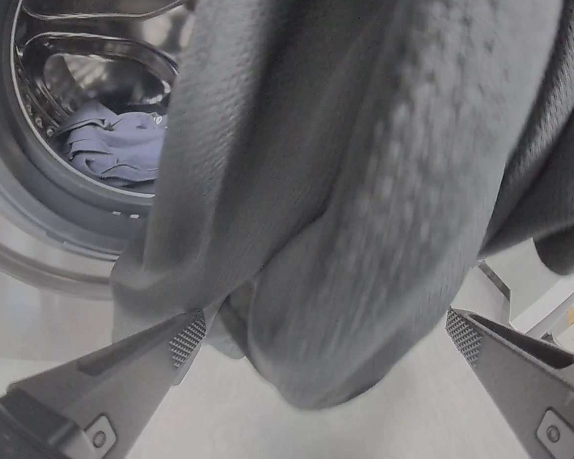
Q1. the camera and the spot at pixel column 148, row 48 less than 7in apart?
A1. Nope.

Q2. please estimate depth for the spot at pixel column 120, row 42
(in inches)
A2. The spot at pixel column 120, row 42 sits about 11.4in away.

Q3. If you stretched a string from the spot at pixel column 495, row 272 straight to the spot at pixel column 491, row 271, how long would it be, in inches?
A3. 1.7in or so.

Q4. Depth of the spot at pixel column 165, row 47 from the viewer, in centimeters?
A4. I'd estimate 32.3cm.

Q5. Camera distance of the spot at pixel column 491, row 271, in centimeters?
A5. Around 201.8cm.

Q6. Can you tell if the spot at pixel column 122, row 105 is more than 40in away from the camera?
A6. Nope.

